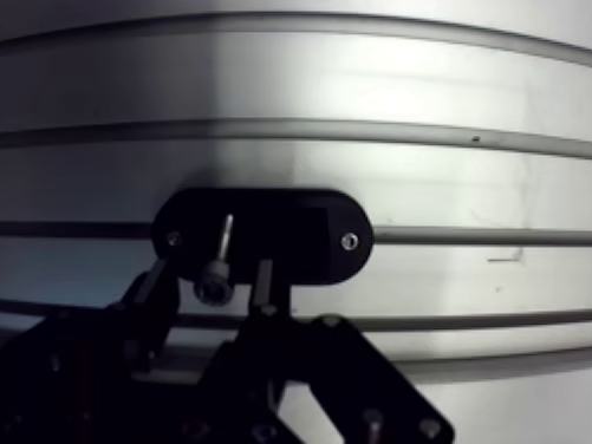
The image puts pixel (x=345, y=109) at a depth of 20.0 centimetres.
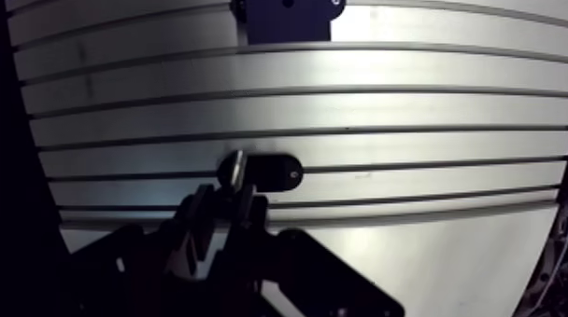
The image puts pixel (x=57, y=166) at a depth of 44.6 centimetres.
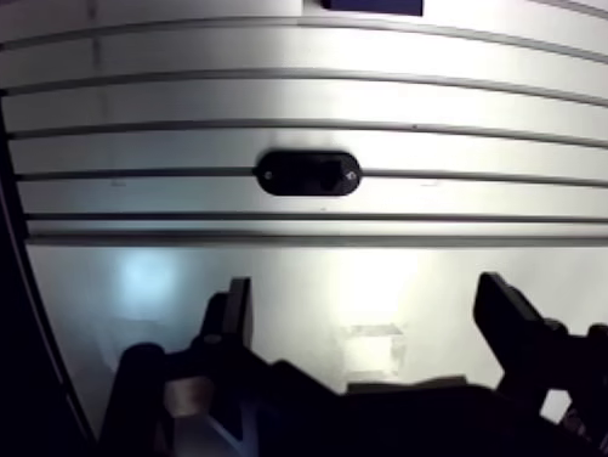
The image puts pixel (x=387, y=39) at a depth of 40.8 centimetres.
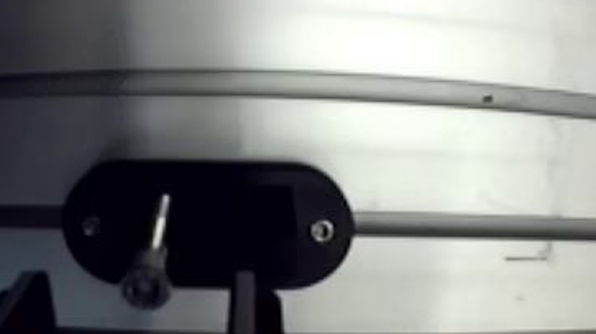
The image puts pixel (x=30, y=255) at a depth of 22.5 centimetres.
